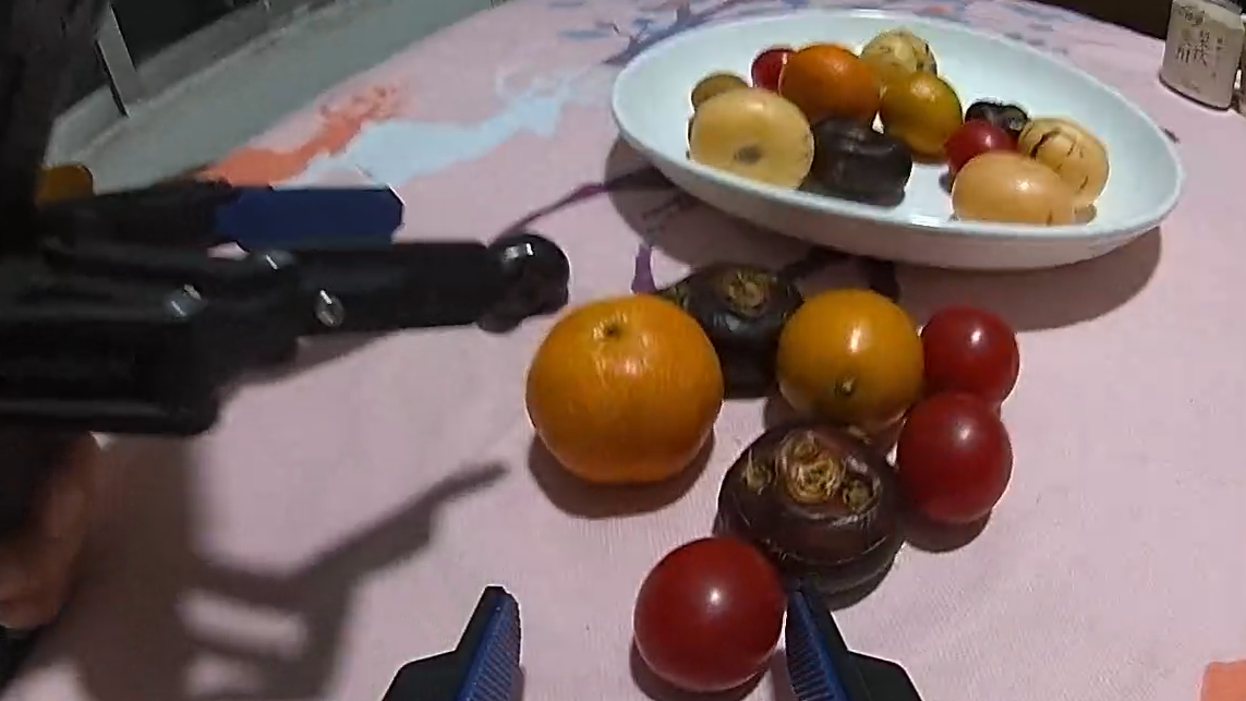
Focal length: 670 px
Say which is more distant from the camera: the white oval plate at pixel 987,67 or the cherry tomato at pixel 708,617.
the white oval plate
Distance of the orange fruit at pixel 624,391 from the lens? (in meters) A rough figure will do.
~0.14 m
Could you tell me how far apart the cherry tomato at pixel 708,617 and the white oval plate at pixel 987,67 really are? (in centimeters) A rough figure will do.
~35 cm
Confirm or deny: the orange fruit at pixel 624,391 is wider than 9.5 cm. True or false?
false
